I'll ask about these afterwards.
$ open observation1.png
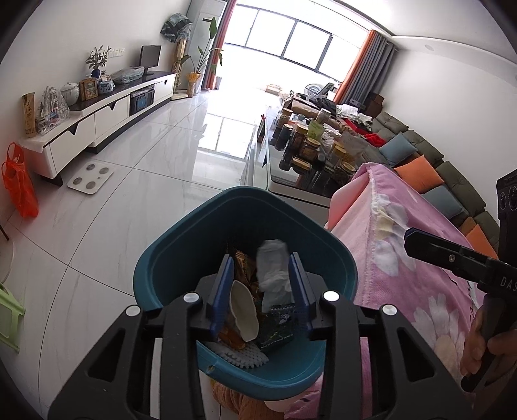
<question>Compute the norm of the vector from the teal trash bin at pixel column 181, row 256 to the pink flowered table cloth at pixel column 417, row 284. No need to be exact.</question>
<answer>roughly 232mm</answer>
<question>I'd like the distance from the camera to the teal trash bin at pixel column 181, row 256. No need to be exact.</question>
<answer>178mm or so.</answer>
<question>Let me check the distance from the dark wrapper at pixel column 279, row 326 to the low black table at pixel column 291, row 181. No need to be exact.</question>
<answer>It's about 636mm.</answer>
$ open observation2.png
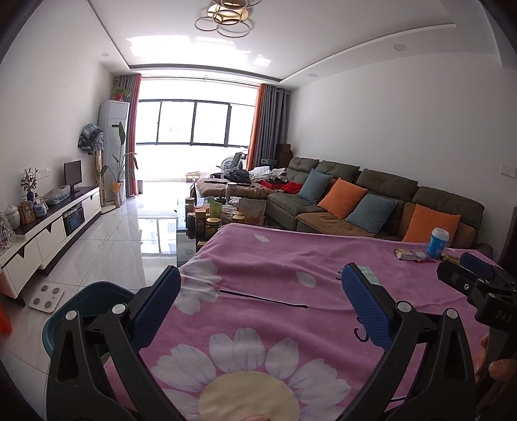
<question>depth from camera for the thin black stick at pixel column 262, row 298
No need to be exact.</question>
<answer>Maybe 229mm.</answer>
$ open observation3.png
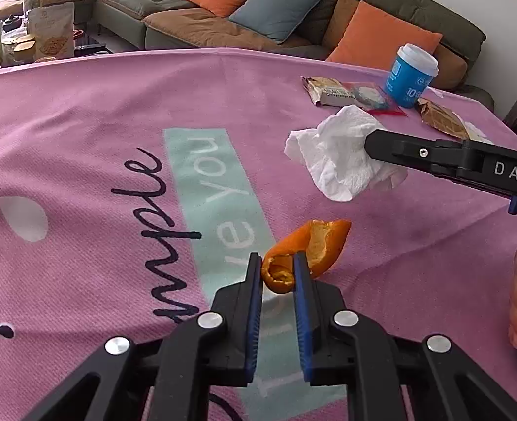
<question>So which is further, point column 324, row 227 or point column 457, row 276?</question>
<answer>The more distant is point column 457, row 276.</answer>
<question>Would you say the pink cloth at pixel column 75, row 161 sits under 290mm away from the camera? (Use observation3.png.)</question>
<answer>Yes.</answer>
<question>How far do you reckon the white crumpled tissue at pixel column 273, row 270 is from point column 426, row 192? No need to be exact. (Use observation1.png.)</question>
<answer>About 1730mm apart.</answer>
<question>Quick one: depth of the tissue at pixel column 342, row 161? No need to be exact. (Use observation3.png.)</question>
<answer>The camera is 156mm from the tissue at pixel column 342, row 161.</answer>
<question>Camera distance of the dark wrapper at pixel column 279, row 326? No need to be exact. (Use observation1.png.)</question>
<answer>217mm from the camera.</answer>
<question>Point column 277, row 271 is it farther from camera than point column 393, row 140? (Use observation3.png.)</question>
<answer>No.</answer>
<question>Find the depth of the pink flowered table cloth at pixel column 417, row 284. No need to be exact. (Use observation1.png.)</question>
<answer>135mm from the camera.</answer>
